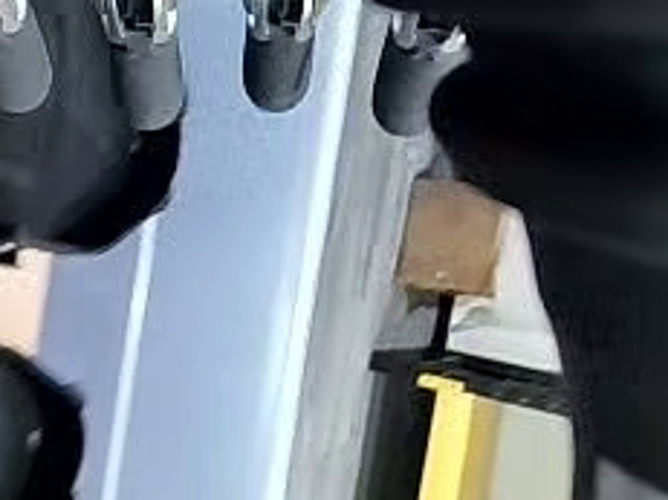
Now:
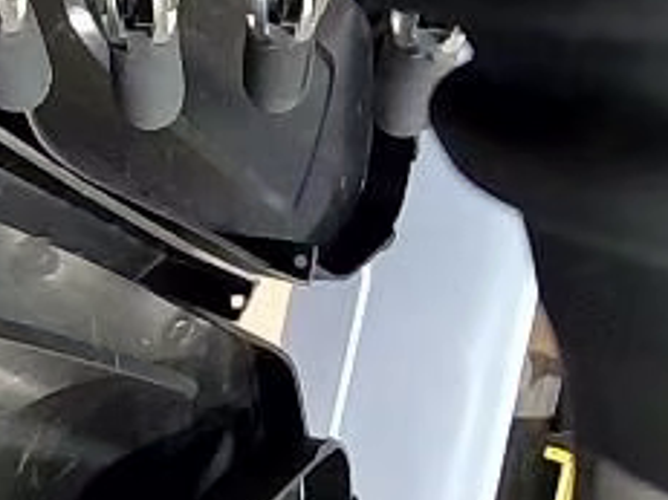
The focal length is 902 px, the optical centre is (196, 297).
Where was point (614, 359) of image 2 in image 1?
on the gripper
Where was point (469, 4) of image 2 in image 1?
on the gripper
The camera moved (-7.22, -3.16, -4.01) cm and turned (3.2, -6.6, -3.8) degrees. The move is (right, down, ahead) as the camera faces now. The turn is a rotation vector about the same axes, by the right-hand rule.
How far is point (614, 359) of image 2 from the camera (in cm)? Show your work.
Match in image 1: it moves with the camera, so can't triangulate
Depth by eye ≈ 6.3 cm
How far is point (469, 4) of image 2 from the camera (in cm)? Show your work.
Match in image 1: it moves with the camera, so can't triangulate
Depth by eye ≈ 6.0 cm
